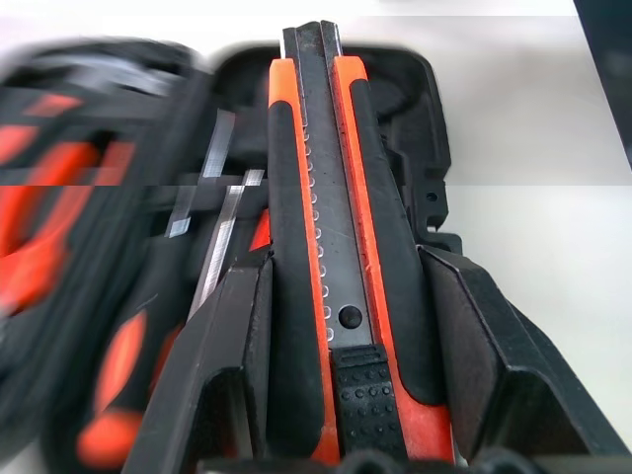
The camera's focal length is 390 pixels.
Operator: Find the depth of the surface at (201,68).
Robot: Around 0.232 metres.
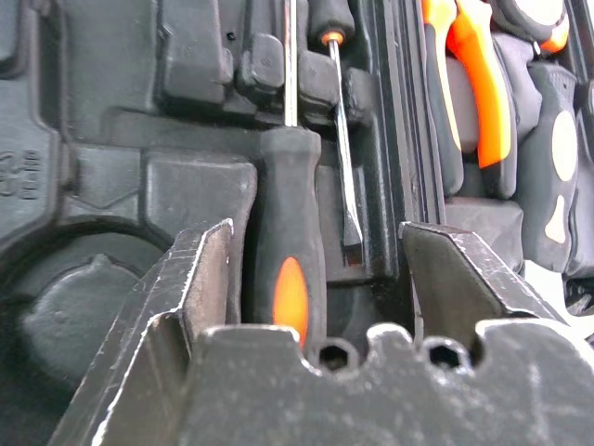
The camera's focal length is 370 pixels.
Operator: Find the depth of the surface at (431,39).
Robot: Around 0.159 metres.
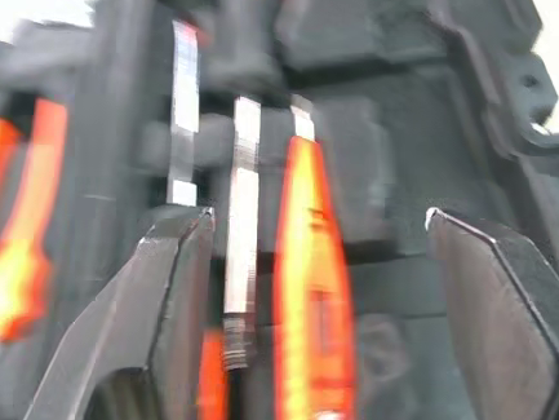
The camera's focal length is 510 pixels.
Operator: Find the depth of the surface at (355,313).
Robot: Around 0.146 metres.
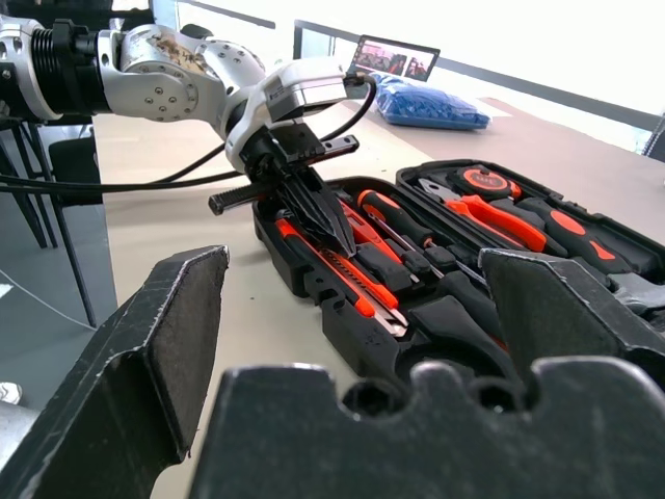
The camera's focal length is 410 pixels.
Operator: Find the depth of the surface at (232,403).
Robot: Around 0.048 metres.
